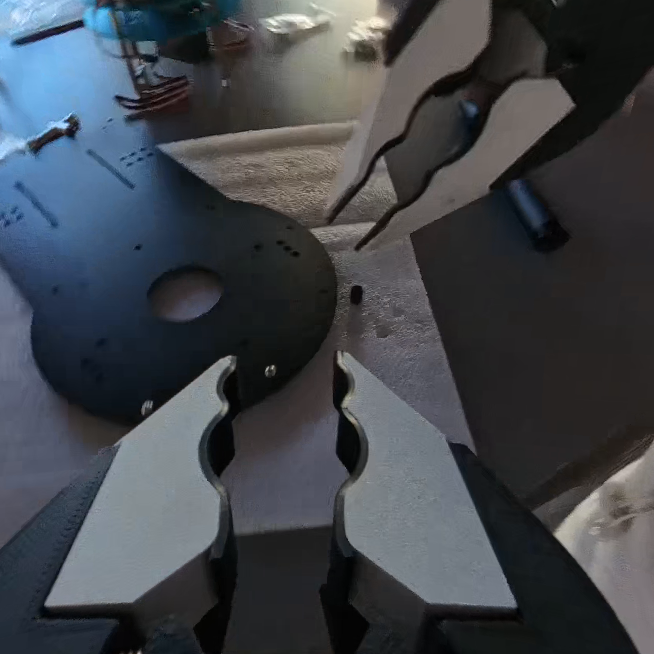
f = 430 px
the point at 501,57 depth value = 8.7 inches
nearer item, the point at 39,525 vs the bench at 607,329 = the point at 39,525
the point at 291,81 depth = 15.4 inches
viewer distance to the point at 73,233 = 10.2 inches
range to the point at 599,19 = 7.5 inches
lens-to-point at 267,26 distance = 17.9 inches
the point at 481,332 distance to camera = 8.7 inches
